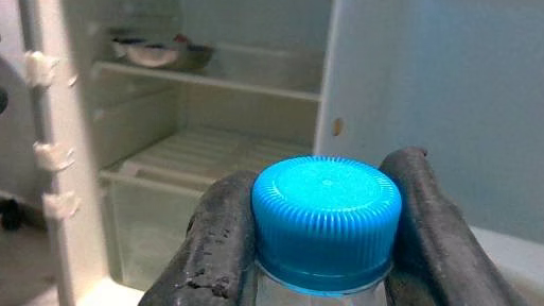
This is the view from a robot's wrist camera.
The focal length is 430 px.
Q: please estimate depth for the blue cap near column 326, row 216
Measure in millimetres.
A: Its depth is about 72 millimetres.
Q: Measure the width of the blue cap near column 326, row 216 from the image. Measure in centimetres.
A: Looks like 2.6 centimetres.
